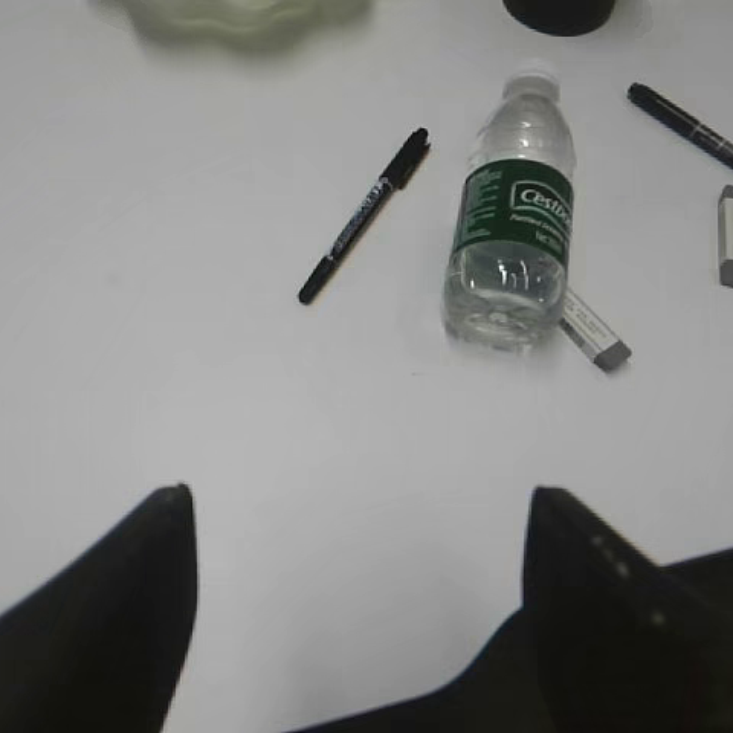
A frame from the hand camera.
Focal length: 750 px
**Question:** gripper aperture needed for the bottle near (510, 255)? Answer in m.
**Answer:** 0.054 m

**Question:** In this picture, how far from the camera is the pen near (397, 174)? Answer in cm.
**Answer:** 44.2 cm

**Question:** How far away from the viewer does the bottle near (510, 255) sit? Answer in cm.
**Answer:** 35.9 cm

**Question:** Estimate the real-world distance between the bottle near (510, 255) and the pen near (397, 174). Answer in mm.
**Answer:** 111 mm

